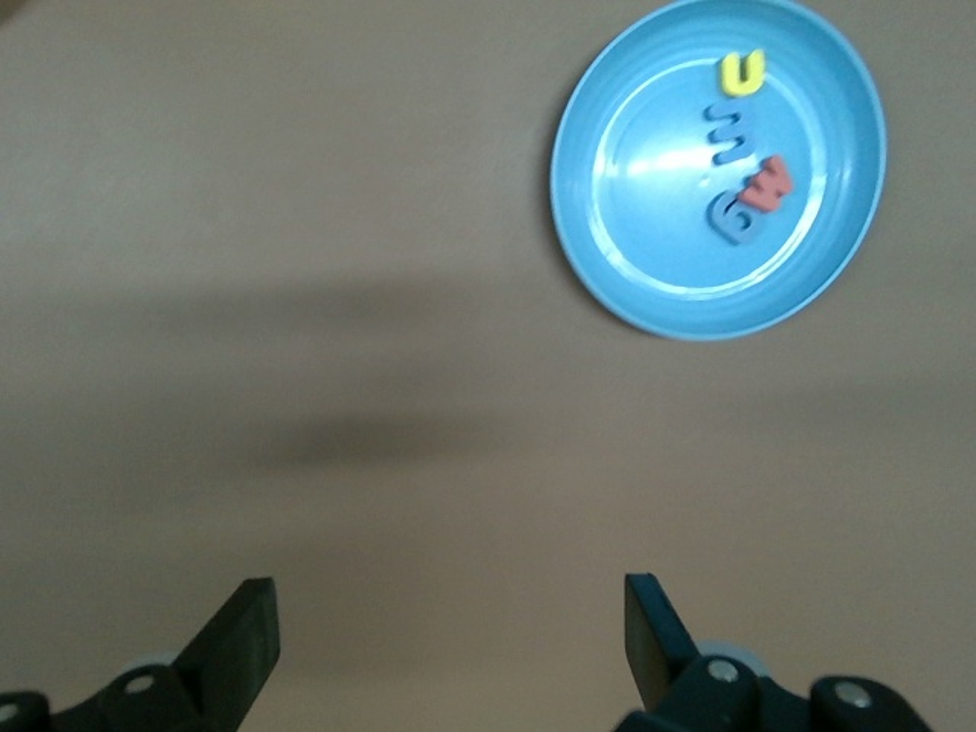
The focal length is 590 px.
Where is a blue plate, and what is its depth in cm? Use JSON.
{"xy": [598, 229], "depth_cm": 37.3}
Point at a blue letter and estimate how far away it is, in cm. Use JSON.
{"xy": [732, 223], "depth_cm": 37.0}
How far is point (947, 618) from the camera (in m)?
0.446
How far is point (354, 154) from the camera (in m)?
0.370
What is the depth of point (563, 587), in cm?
44.2
